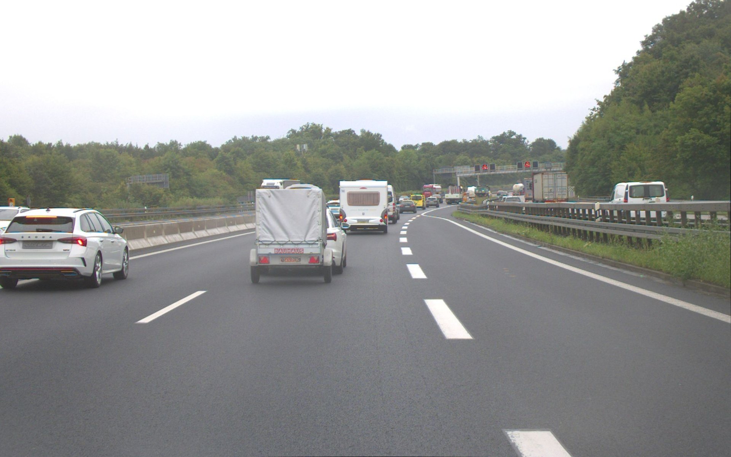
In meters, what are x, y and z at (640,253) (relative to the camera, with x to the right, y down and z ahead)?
(6.58, 0.69, 30.96)

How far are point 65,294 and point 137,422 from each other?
13546 mm

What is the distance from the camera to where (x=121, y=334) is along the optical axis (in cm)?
1538

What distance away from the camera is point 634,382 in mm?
11063

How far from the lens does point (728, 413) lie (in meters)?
9.53

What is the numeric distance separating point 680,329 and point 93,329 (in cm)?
711

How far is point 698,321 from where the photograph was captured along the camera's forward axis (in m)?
16.8

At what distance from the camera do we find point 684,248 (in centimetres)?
2499

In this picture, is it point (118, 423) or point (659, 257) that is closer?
point (118, 423)

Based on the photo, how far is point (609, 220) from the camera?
127 ft

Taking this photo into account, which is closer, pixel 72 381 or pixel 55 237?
pixel 72 381

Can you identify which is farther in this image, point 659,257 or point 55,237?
point 659,257

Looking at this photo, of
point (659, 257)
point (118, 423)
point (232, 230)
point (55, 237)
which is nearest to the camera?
point (118, 423)

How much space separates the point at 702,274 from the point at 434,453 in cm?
1734

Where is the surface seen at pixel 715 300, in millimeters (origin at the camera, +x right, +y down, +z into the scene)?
(5514, 1186, 20414)

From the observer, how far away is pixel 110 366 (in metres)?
12.4

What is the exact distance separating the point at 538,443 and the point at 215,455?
2054mm

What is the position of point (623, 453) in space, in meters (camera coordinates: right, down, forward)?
(1.58, 1.38, 7.94)

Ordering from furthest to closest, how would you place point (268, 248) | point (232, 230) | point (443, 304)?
point (232, 230) > point (268, 248) > point (443, 304)

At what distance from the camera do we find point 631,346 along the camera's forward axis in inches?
551

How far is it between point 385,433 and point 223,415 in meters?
1.36

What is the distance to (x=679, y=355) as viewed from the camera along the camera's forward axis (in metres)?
13.2

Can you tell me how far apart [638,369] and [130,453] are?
5.66 metres
